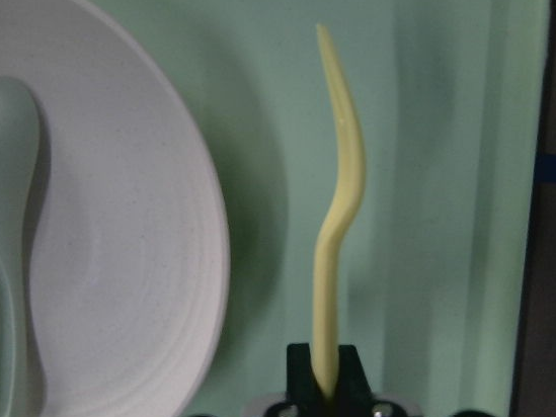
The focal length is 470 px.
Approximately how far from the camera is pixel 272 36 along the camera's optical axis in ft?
0.56

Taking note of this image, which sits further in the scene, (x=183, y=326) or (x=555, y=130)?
(x=183, y=326)

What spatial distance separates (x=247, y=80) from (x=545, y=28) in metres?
0.10

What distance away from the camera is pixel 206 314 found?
0.18 meters

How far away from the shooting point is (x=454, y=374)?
0.572 ft

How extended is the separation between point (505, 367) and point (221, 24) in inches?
6.37

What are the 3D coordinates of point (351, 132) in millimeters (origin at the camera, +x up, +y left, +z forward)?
(27, -26, 167)

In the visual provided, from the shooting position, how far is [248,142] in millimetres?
177

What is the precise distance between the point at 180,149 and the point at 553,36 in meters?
0.13

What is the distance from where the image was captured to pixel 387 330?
0.581 ft

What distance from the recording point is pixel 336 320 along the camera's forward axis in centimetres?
14.7

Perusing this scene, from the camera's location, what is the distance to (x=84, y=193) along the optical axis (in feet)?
0.62

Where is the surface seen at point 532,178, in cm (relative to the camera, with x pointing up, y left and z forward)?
(1.0, -8.7, 15.8)

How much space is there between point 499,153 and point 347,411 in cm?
9.9

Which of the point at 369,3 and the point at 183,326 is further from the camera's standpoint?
the point at 183,326

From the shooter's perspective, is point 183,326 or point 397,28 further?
point 183,326

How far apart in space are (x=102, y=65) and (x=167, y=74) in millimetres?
23

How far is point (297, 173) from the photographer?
0.17 meters

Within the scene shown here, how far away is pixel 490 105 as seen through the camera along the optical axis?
158 mm

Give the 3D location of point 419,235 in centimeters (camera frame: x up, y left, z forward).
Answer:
(-1.0, -5.1, 17.0)

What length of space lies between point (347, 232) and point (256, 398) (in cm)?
6.7
